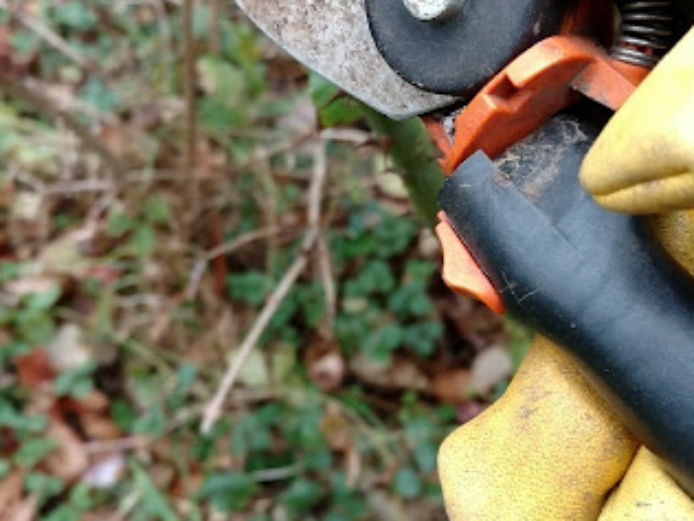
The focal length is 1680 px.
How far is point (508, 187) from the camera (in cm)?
29.1
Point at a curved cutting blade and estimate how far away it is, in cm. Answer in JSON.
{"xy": [301, 14], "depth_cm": 30.9}
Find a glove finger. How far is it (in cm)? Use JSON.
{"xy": [536, 473], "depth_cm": 30.1}
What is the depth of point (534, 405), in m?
0.302
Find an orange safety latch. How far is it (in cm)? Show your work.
Pixel: (517, 122)
Edges: (442, 275), (580, 36)
Size in pixels = √((580 - 442)² + (275 - 36)²) = 276 px
Physical size ≈ 4.8 cm
Distance from the camera = focal length · physical size / size in pixels = 1680 · 4.8 / 276 = 29.2 cm
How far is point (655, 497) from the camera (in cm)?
29.0
